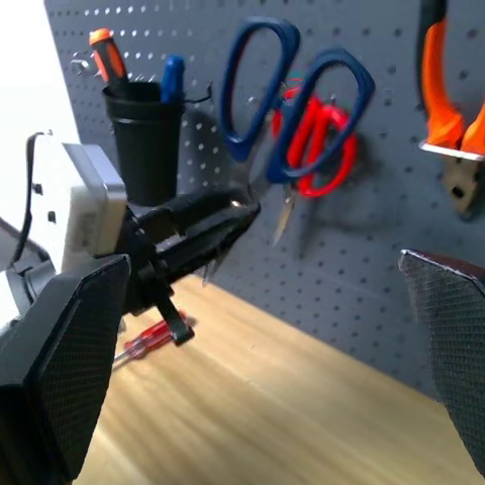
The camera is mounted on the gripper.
Weighing the small red-handled screwdriver at x=107, y=56 against the pliers at x=473, y=147 for camera distance, the nearer is the pliers.
For the small red-handled screwdriver at x=107, y=56, the width is 1.0in.
The small red-handled screwdriver at x=107, y=56 and the pegboard at x=329, y=278 are 12.9in apart.
